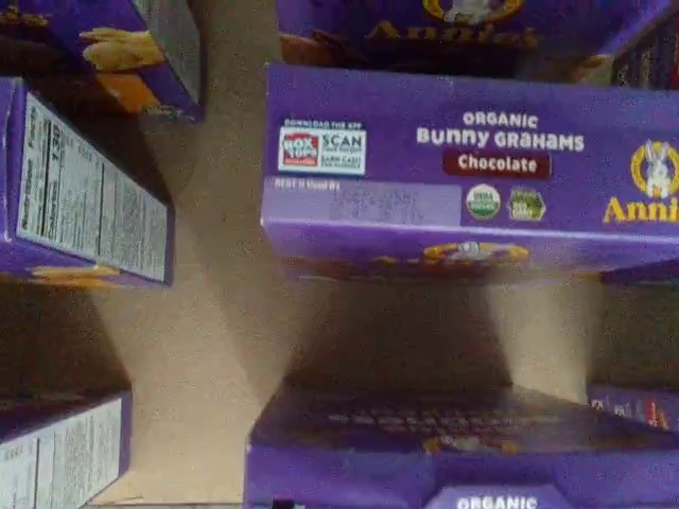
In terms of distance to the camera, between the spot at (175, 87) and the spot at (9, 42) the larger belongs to the spot at (175, 87).
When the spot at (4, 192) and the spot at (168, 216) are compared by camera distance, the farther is the spot at (168, 216).
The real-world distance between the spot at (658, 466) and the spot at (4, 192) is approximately 0.195 metres.
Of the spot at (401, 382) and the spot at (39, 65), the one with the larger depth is the spot at (401, 382).
